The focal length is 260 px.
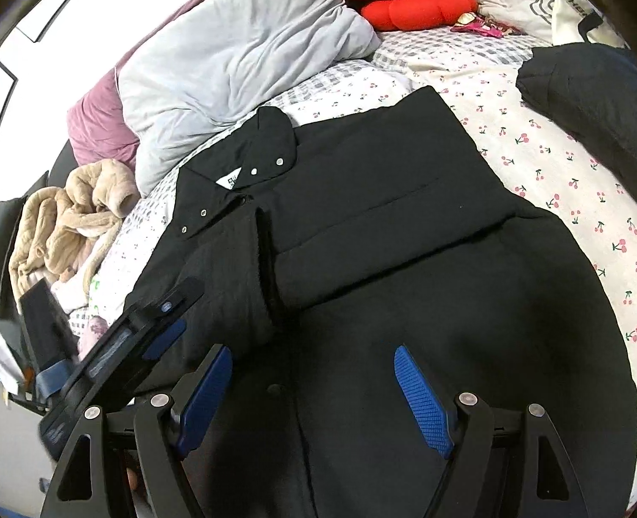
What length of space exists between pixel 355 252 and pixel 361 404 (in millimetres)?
141

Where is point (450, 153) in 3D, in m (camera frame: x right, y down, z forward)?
(0.145, -0.118, 0.241)

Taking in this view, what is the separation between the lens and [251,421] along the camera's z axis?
214 mm

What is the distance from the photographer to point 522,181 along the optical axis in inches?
7.46

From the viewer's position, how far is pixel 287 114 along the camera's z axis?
0.409 meters

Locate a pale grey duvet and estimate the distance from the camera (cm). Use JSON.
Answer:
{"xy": [228, 65], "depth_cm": 49.3}

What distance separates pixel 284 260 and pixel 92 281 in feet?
2.351

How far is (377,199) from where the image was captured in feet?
0.881

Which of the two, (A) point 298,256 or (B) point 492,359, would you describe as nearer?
(B) point 492,359

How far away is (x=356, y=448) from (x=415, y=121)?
0.356m

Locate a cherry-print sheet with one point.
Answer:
(545,158)

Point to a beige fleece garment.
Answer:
(72,217)

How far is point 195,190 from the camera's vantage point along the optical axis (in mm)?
400

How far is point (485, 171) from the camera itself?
21.5cm

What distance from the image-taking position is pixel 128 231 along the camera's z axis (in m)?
0.542

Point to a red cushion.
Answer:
(410, 5)

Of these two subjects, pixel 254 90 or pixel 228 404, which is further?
pixel 254 90

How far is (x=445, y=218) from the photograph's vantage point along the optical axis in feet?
0.729

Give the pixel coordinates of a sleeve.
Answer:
[237, 268]

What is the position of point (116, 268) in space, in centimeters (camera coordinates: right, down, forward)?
(-48.2, 1.8, 48.0)

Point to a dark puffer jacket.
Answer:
(597, 98)

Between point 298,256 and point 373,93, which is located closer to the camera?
point 298,256

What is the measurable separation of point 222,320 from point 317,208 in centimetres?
16.6
